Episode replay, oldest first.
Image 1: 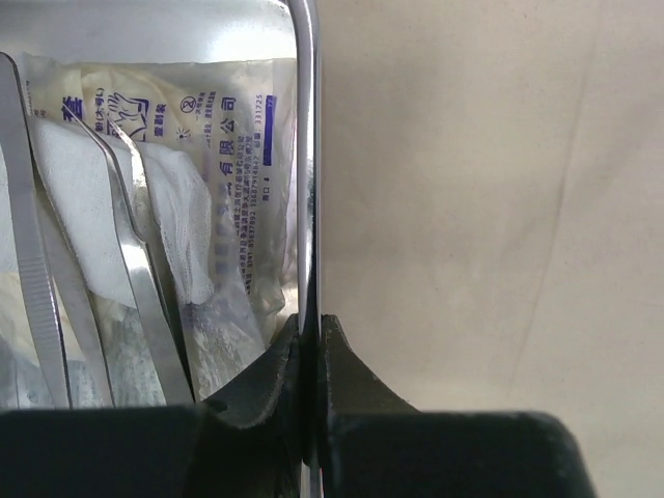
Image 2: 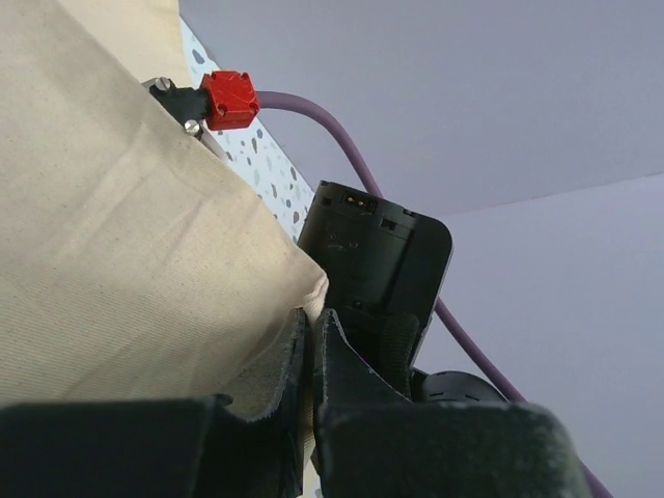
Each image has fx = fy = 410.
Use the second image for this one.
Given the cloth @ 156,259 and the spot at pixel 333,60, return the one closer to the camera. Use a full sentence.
Out of the cloth @ 156,259 and the spot at pixel 333,60, closest to the camera is the cloth @ 156,259.
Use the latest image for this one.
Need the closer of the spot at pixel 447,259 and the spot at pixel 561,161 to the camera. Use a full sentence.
Between the spot at pixel 447,259 and the spot at pixel 561,161, the lens is nearest to the spot at pixel 447,259.
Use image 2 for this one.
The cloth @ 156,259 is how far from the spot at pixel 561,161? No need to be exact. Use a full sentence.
The straight-line distance between the spot at pixel 561,161 and the cloth @ 156,259 is 62 centimetres.
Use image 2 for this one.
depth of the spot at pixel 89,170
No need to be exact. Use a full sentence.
The scene depth at the spot at pixel 89,170 is 13 centimetres.
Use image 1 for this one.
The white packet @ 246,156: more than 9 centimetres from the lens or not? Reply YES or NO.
YES
